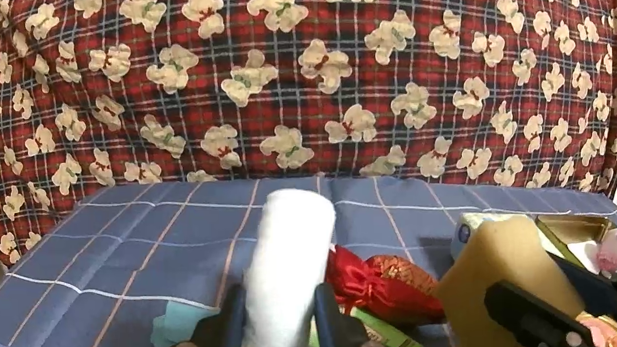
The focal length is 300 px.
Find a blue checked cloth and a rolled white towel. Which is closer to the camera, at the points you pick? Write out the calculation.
Blue checked cloth: pixel (104, 255), depth ≈ 28.1 cm
Rolled white towel: pixel (288, 283), depth ≈ 11.0 cm
Compare the depths: 11.0 < 28.1
Answer: rolled white towel
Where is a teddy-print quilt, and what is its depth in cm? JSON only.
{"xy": [288, 30], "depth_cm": 32.7}
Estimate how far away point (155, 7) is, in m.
0.305
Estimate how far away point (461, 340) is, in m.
0.122
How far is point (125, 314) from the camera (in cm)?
20.9
